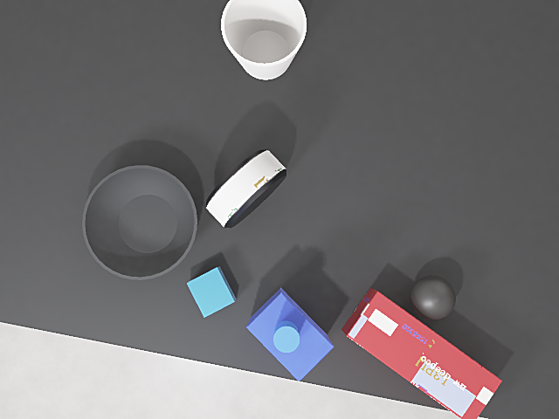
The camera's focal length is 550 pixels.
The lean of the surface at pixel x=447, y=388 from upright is 90 degrees.
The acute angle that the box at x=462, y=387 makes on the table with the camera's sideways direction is 36 degrees.
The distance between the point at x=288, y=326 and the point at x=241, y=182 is 14 centimeters.
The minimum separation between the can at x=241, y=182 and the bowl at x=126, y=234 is 1 centimeter.
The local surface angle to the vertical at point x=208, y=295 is 90 degrees.
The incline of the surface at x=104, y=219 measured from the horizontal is 46 degrees.
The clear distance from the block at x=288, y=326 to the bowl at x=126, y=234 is 9 centimeters.
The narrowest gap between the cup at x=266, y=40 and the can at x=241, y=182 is 8 centimeters.
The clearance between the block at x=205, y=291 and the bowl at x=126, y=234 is 2 centimeters.
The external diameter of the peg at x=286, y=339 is 2 centimeters.
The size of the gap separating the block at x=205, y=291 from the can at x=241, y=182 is 4 centimeters.
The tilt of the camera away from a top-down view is 4 degrees.
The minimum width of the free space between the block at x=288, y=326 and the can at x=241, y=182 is 8 centimeters.
